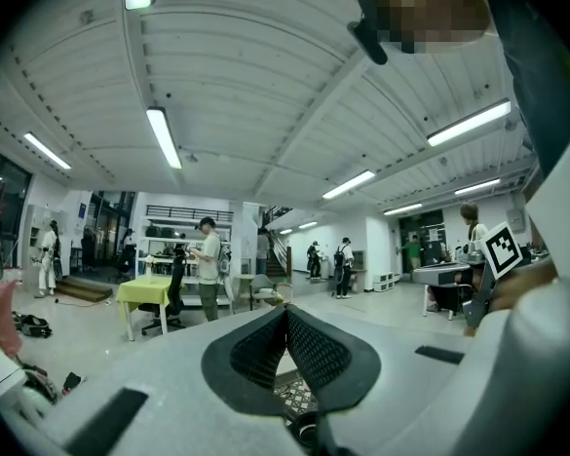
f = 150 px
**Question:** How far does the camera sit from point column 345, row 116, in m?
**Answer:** around 1.553 m

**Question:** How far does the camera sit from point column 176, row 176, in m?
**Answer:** around 2.632 m

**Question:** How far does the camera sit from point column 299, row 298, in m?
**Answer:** around 3.676 m

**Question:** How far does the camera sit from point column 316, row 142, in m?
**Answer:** around 2.082 m

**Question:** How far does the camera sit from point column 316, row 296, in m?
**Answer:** around 3.801 m

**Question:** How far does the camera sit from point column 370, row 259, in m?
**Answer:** around 4.101 m

